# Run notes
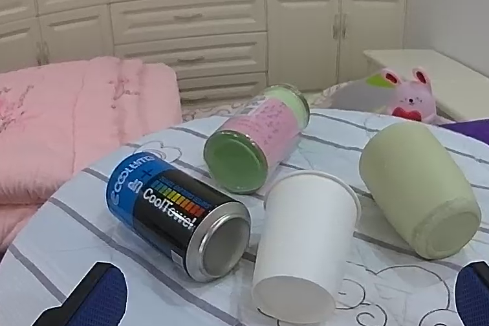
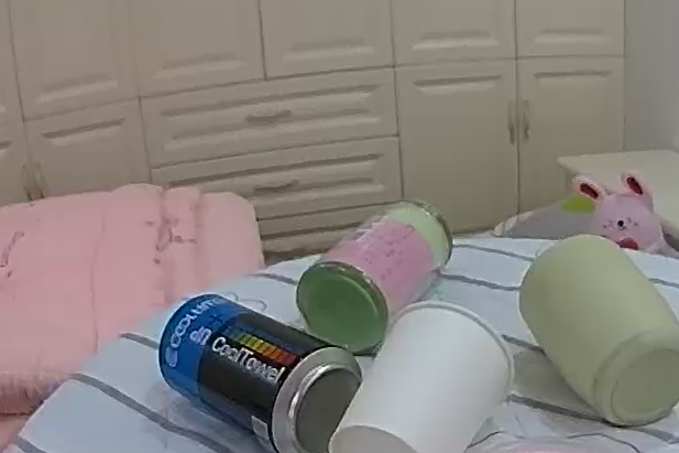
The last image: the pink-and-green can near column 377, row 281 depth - 41.7 centimeters
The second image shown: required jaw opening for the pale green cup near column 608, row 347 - 7.1 centimeters
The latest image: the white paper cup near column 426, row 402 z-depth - 29.6 centimeters
